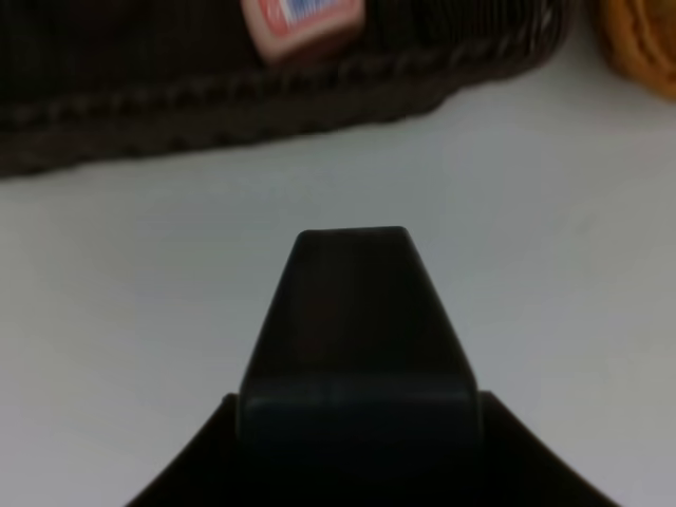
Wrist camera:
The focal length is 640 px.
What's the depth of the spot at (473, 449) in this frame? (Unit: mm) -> Approx. 91 millimetres
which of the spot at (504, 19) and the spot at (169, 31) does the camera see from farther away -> The spot at (169, 31)
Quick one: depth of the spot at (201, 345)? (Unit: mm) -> Approx. 316 millimetres
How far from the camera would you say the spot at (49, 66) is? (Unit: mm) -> Approx. 326 millimetres
